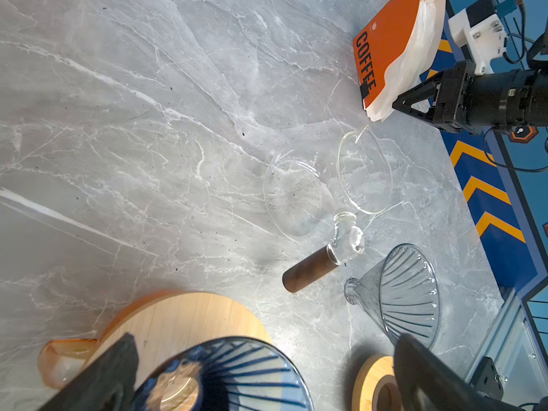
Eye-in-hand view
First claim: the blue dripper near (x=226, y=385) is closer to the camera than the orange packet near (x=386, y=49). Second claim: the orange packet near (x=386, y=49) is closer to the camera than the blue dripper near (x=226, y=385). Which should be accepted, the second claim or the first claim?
The first claim

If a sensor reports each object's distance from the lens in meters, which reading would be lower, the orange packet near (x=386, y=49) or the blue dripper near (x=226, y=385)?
The blue dripper

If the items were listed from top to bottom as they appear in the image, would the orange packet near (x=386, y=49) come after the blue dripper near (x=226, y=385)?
No

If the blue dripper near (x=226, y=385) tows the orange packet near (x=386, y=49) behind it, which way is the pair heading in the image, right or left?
Left

